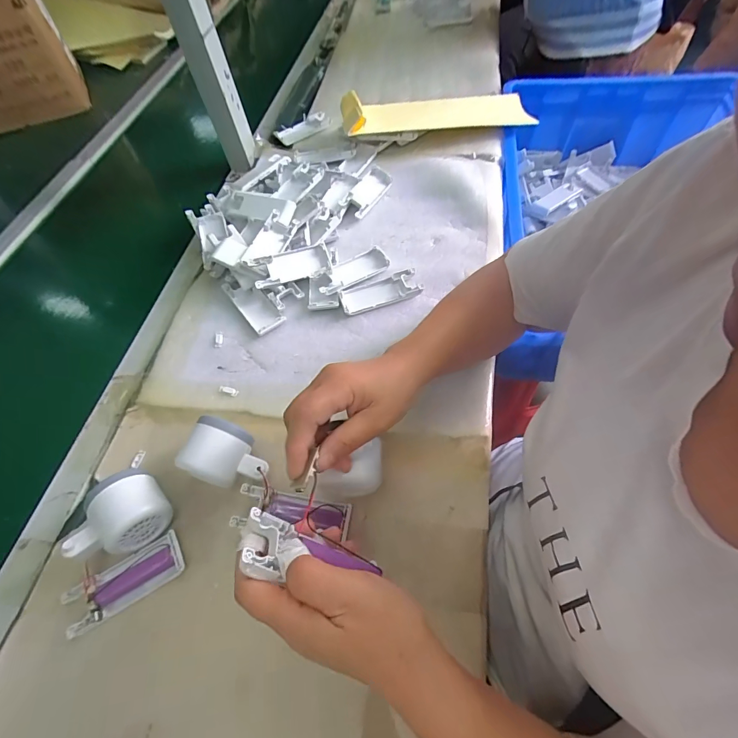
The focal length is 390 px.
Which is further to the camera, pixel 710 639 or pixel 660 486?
pixel 660 486

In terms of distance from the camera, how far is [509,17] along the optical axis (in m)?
1.041

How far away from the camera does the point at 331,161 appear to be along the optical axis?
65.5 centimetres

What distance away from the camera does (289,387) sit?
44.7 cm

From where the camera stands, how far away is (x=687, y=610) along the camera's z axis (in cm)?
17.7

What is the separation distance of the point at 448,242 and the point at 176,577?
496 mm

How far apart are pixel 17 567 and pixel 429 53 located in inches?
43.93

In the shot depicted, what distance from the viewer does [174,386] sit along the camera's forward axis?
1.467 ft

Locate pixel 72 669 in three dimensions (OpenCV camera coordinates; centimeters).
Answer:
(-24.6, 24.9, 32.4)

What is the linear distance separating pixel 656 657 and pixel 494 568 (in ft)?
0.684

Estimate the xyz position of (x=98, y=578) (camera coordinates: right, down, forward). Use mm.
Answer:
(-244, 188, 352)

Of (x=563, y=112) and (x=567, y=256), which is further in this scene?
(x=563, y=112)

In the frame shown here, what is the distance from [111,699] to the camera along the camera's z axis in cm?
31.3

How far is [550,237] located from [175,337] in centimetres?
43.1

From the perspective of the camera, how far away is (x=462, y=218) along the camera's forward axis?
1.812 feet

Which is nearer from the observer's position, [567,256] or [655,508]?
[655,508]

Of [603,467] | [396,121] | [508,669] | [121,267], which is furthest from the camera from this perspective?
[121,267]

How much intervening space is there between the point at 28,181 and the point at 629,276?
1.152 metres

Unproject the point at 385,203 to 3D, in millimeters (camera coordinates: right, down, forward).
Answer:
(24, -251, 593)

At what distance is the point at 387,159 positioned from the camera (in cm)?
64.8

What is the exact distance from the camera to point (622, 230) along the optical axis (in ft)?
0.795

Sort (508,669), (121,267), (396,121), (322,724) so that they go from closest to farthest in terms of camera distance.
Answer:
(322,724), (508,669), (396,121), (121,267)

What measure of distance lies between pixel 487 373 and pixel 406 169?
0.383m
